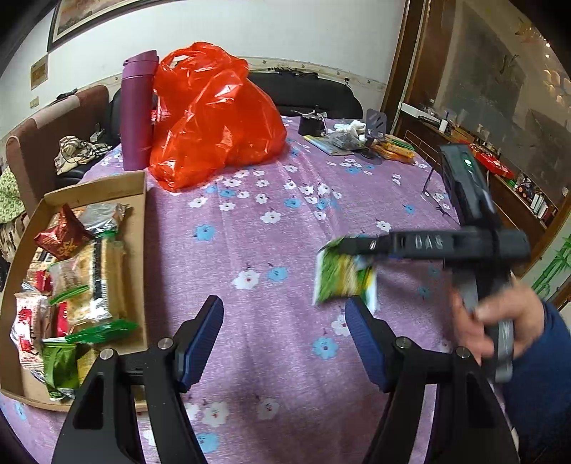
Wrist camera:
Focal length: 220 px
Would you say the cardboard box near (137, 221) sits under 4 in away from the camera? No
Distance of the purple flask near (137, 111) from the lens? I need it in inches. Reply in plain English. The range from the camera to the purple flask near (137, 111) is 10.3 in.
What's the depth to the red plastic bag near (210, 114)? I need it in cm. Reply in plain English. In this image, the depth of the red plastic bag near (210, 114) is roughly 27.0 cm.
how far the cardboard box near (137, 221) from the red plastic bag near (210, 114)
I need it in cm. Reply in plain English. Measured in 3D, the distance from the cardboard box near (137, 221) to the red plastic bag near (210, 114) is 18.2 cm.
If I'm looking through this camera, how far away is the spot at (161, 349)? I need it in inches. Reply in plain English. The camera sees the spot at (161, 349) at a depth of 2.7 in.
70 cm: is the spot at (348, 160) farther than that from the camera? No
